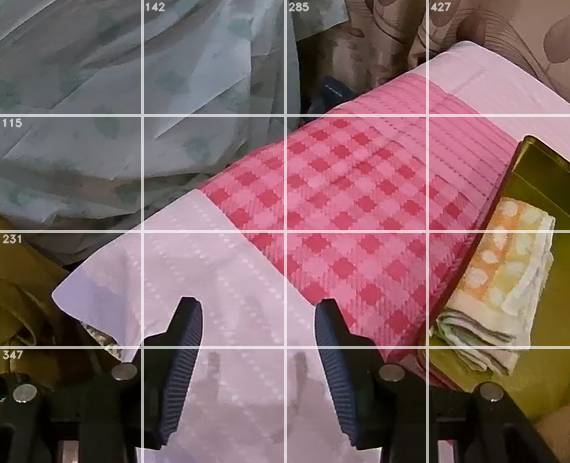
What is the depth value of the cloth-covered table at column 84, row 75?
about 47.2 centimeters
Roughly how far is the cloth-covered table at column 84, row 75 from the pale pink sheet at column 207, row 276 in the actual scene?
about 48.7 centimeters
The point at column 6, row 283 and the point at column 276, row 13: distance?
about 69.4 centimeters
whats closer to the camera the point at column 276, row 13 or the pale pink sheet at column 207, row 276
the pale pink sheet at column 207, row 276
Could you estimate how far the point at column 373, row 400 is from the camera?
about 7.3 centimeters
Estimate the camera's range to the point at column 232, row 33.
about 56.3 centimeters
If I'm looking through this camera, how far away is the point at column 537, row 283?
about 18.8 centimeters
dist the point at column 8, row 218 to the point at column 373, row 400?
about 66.4 centimeters
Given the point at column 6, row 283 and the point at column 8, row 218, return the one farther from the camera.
the point at column 8, row 218
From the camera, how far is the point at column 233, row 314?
about 20.6 centimeters
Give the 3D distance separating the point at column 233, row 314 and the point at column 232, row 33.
about 55.7 centimeters
